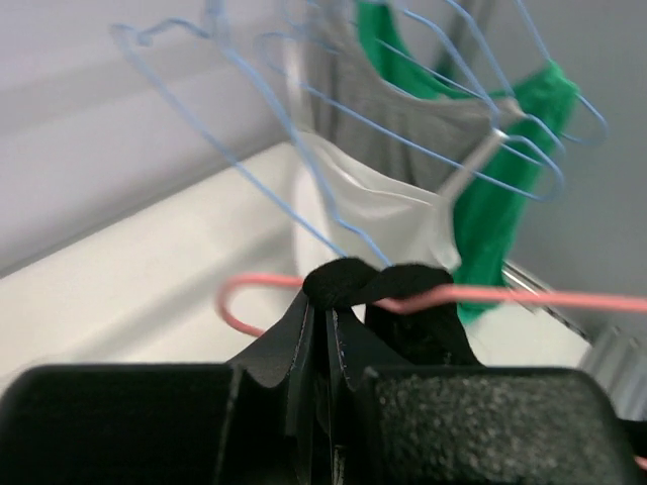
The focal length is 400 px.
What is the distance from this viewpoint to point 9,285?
603 millimetres

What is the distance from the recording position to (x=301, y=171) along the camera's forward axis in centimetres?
52.0

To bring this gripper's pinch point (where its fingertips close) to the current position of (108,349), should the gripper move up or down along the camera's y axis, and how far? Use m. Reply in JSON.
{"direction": "down", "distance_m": 0.124}

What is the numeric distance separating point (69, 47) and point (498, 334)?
29.41 inches

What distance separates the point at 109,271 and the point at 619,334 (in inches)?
33.06

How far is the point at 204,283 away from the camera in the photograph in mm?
637

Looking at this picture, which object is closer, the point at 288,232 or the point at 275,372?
the point at 275,372

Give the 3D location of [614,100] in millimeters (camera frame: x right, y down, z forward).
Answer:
(354, -182, 482)

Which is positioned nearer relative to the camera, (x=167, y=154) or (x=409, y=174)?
(x=409, y=174)

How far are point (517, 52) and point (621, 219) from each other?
0.909ft

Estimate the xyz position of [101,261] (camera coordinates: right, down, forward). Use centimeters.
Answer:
(-36.9, 2.0, 64.6)

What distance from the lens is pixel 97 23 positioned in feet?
1.731

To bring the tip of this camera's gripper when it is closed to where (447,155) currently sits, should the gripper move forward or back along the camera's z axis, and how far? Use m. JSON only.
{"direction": "forward", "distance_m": 0.329}

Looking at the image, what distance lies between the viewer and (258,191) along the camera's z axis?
78.3cm

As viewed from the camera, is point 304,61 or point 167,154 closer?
point 304,61

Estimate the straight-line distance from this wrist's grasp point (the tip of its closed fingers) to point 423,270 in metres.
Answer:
0.040

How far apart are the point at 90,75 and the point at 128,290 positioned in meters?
0.319

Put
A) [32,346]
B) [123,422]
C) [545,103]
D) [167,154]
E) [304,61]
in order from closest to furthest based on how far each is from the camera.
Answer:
[123,422] → [545,103] → [304,61] → [32,346] → [167,154]

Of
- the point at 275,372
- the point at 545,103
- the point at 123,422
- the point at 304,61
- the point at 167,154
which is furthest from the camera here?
the point at 167,154

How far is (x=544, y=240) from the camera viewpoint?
2.142 ft

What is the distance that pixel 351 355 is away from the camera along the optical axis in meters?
0.083

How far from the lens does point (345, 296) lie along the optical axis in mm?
126

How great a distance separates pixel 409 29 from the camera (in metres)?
0.573

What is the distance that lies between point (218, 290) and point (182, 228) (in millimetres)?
154

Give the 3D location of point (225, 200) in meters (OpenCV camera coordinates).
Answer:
(-0.192, -0.093, 0.761)

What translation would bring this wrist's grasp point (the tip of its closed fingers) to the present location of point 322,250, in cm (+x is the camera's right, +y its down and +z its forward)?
(-0.3, -1.5, 40.4)

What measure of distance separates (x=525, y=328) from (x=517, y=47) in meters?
0.421
